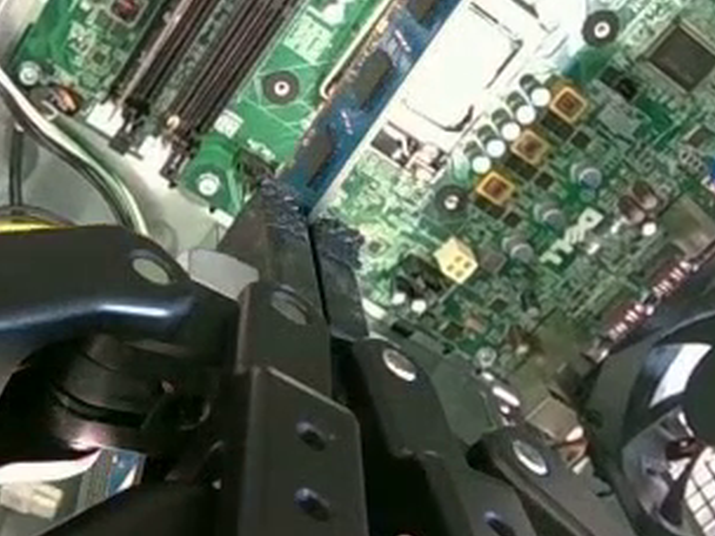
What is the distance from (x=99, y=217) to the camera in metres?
0.339

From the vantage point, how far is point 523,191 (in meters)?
0.347

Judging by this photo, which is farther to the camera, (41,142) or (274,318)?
(41,142)

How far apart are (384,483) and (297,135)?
235mm

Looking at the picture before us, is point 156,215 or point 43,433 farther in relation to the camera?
point 156,215

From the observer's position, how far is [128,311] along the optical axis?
105 mm

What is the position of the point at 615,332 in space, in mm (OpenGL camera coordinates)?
(96, -25, -369)

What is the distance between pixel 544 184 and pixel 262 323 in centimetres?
24.7

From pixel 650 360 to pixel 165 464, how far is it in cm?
23.4

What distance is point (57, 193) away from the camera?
334 mm

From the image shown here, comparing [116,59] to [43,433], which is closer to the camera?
[43,433]

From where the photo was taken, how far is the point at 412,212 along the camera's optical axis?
347mm

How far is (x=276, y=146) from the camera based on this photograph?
32.9cm

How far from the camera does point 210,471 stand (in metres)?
0.092

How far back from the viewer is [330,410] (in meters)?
0.099

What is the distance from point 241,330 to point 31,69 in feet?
0.741

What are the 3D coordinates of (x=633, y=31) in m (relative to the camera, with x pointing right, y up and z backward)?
(0.089, 0.077, -0.324)

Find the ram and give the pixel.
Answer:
(429, 3)
